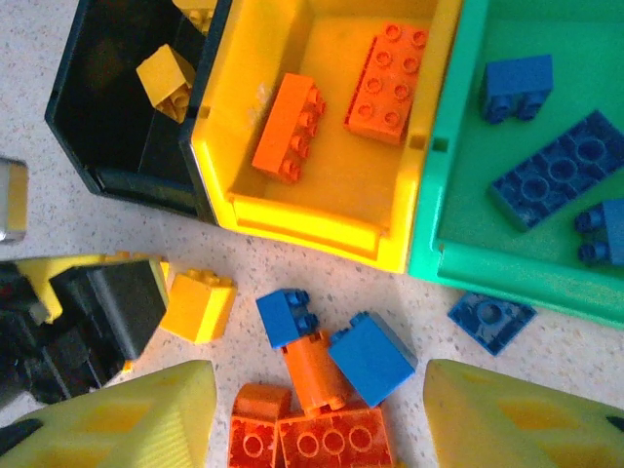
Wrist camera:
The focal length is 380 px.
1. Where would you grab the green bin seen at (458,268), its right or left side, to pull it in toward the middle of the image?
Left
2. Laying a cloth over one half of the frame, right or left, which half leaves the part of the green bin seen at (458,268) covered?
Right
